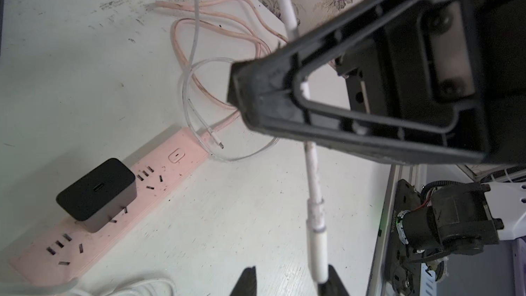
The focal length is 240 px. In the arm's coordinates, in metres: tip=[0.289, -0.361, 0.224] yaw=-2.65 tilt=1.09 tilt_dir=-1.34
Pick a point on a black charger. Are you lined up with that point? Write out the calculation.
Black charger: pixel (101, 194)
Where the gripper would land if it went straight down: (204, 293)
Error right in the picture: about -0.104 m
Error up in the picture: about 0.062 m
Picture right, in the arm's axes = (cos(yaw), sin(yaw)) = (cos(-2.65), sin(-2.65)) = (-0.882, -0.472)
Picture up, in the arm's axes = (-sin(yaw), cos(yaw)) = (0.472, -0.882)
Move = error right * picture right + error up * picture up = -0.104 * (-0.882, -0.472) + 0.062 * (0.472, -0.882) = (0.121, -0.006) m
Goal = tip + move = (0.289, -0.361) + (0.121, -0.006) = (0.410, -0.367) m
Length of the move = sqrt(0.121^2 + (-0.006)^2) = 0.121 m
Lined up (within 0.02 m)? 0.121 >= 0.02, so no
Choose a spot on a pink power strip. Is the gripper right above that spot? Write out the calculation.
Pink power strip: pixel (63, 252)
Where the gripper would land if it went straight down: (204, 293)
Error right in the picture: about -0.127 m
Error up in the picture: about 0.026 m
Picture right, in the arm's axes = (cos(yaw), sin(yaw)) = (cos(-2.65), sin(-2.65)) = (-0.882, -0.472)
Picture up, in the arm's axes = (-sin(yaw), cos(yaw)) = (0.472, -0.882)
Move = error right * picture right + error up * picture up = -0.127 * (-0.882, -0.472) + 0.026 * (0.472, -0.882) = (0.124, 0.037) m
Goal = tip + move = (0.289, -0.361) + (0.124, 0.037) = (0.413, -0.324) m
Length of the move = sqrt(0.124^2 + 0.037^2) = 0.129 m
Lined up (within 0.02 m)? 0.129 >= 0.02, so no
